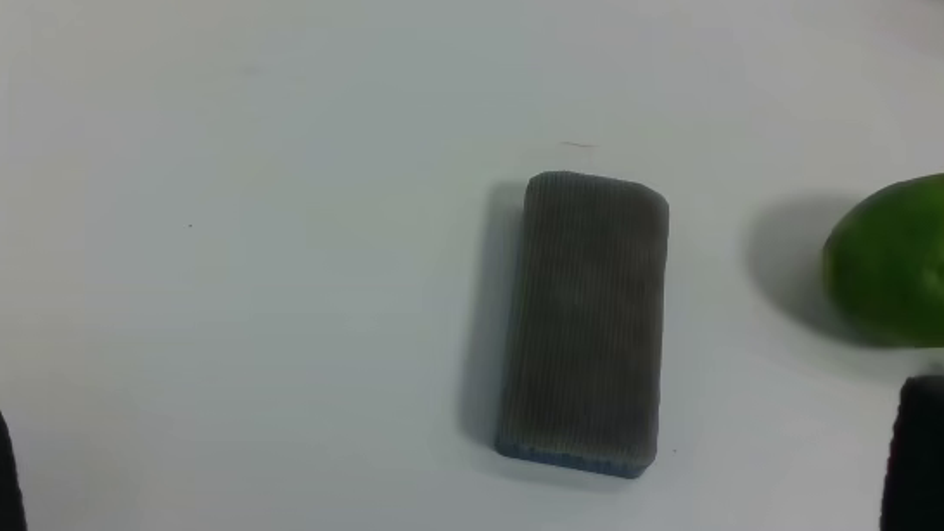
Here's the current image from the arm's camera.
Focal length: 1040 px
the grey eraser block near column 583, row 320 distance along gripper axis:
198 mm
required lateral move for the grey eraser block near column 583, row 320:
right
